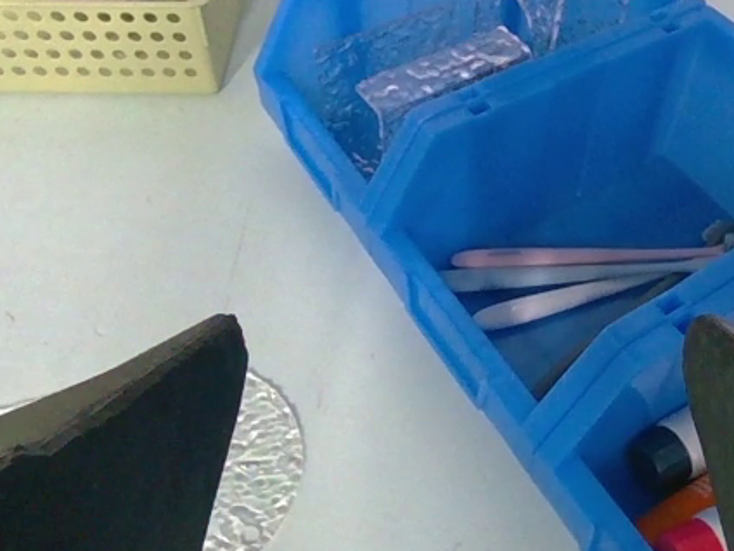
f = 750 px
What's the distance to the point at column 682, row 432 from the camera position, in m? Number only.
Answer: 0.346
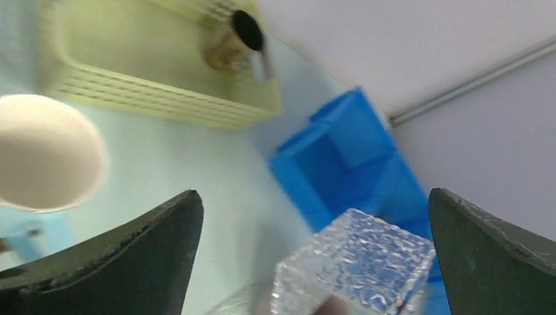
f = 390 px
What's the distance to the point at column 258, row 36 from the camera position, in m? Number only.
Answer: 0.595
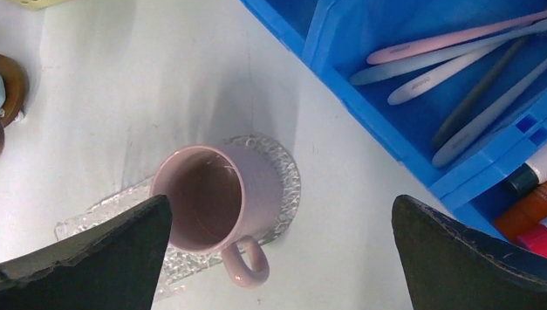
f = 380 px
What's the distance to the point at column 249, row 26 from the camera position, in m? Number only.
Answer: 0.411
